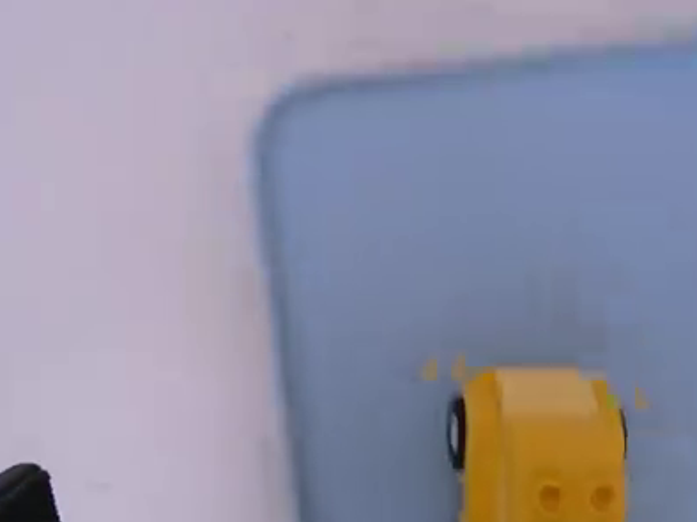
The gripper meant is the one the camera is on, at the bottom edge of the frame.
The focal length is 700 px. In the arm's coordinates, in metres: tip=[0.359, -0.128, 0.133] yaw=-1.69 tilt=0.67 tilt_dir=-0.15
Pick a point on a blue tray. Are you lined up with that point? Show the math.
Blue tray: pixel (363, 239)
Where the gripper would land if lowered vertically: (377, 438)
Offset right in the image ≈ -0.005 m
Offset up in the image ≈ 0.079 m
Image right, in the arm's axes = (cos(yaw), sin(yaw)) = (cos(-1.69), sin(-1.69)) = (-0.119, -0.993)
Image up, in the arm's axes = (-sin(yaw), cos(yaw)) = (0.993, -0.119)
Move = offset right × image right + offset up × image up = -0.005 × (-0.119, -0.993) + 0.079 × (0.993, -0.119) = (0.079, -0.004) m
Target = tip + move = (0.359, -0.128) + (0.079, -0.004) = (0.438, -0.132) m
Length of the move = √(0.079² + (-0.004)²) = 0.079 m
Lined up (within 0.02 m)? 0.079 ≥ 0.02, so no
